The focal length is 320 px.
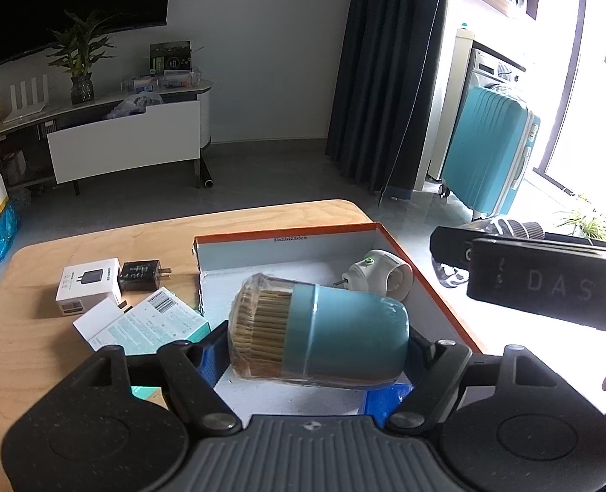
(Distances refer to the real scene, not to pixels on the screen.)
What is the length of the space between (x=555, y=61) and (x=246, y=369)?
2.762m

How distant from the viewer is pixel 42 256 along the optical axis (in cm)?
32.7

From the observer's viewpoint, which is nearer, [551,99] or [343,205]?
[343,205]

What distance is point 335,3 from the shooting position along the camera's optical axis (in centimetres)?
118.9

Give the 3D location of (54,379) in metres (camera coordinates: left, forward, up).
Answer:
(0.226, 0.202, -0.118)

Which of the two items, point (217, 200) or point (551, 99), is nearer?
point (217, 200)

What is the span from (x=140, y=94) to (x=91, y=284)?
3.089ft

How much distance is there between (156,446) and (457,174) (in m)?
1.513

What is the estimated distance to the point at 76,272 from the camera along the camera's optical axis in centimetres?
28.1

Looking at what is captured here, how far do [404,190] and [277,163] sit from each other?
0.618 metres

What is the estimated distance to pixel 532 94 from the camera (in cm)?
145.3

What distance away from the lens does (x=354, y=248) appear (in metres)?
0.373

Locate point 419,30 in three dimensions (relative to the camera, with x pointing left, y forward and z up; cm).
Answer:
(-40.3, 88.2, 76.7)

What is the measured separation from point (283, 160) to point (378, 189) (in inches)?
19.83

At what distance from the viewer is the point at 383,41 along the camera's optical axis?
3.375ft

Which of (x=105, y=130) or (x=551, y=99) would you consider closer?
(x=105, y=130)

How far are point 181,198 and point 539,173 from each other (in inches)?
100.07

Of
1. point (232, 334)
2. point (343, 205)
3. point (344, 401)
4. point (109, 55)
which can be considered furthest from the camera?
point (109, 55)

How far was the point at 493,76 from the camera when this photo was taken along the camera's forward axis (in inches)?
49.27

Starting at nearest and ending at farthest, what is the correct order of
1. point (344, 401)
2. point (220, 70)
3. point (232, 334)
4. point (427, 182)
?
point (232, 334) → point (344, 401) → point (220, 70) → point (427, 182)

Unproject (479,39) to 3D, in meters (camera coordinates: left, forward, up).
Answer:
(-0.839, 1.123, 1.010)

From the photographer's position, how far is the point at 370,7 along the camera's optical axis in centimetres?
106.0

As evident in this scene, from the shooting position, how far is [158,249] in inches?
14.37
